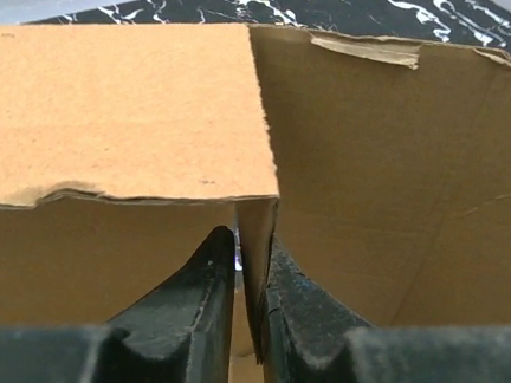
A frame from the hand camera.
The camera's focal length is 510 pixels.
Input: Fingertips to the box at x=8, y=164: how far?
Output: approx 3.1in
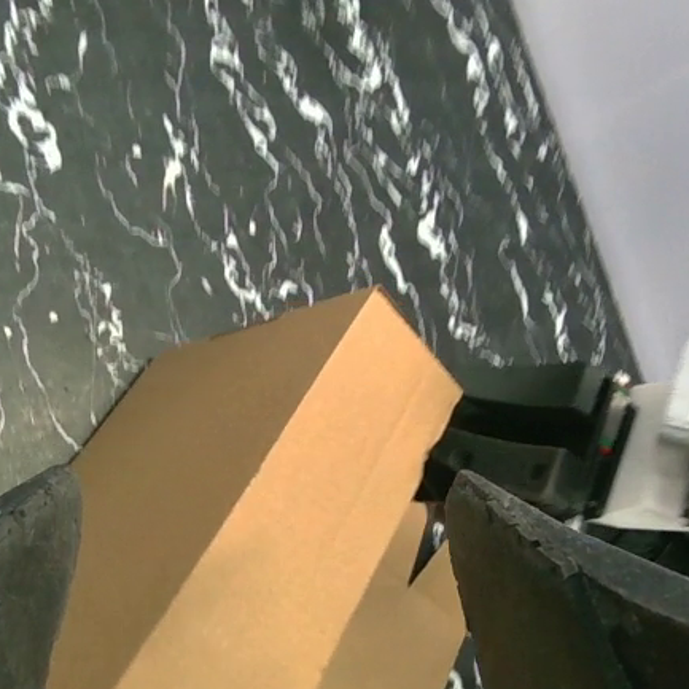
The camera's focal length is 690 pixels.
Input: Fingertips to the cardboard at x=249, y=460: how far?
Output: approx 3.3in
